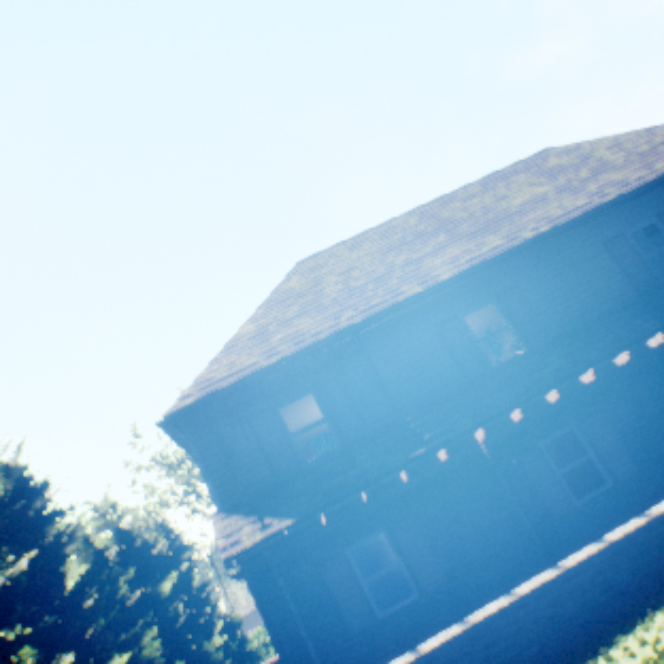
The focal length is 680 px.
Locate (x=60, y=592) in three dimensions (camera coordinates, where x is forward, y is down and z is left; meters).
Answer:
(21.49, 8.12, 8.46)

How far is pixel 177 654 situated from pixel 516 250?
24.9 m

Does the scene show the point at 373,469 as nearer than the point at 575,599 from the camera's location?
No

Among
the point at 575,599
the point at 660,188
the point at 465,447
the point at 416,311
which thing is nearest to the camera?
the point at 575,599

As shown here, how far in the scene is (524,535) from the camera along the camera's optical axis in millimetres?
15033

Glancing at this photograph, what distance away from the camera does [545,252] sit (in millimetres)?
17326

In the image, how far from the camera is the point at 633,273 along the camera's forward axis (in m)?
17.1

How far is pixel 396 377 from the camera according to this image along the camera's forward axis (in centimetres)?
1617

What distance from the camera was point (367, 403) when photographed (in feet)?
52.4

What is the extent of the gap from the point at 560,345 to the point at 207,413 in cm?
846

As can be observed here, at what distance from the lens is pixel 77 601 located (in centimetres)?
2161

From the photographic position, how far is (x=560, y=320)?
16.7m

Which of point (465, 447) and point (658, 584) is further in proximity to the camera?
point (465, 447)

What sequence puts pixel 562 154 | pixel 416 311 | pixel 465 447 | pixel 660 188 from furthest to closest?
pixel 562 154 > pixel 660 188 > pixel 416 311 > pixel 465 447

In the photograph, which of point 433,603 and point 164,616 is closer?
point 433,603

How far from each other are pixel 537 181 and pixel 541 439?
9167 millimetres

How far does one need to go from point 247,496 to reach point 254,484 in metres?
0.31

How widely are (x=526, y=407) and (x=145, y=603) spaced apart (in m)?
23.9

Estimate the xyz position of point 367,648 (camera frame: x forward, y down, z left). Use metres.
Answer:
(14.25, 6.53, -0.73)

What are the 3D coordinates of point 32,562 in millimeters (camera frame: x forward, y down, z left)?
(20270, 6793, 8804)

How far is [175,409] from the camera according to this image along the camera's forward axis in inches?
614

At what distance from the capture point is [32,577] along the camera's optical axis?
2046 centimetres

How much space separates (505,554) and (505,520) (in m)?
0.71
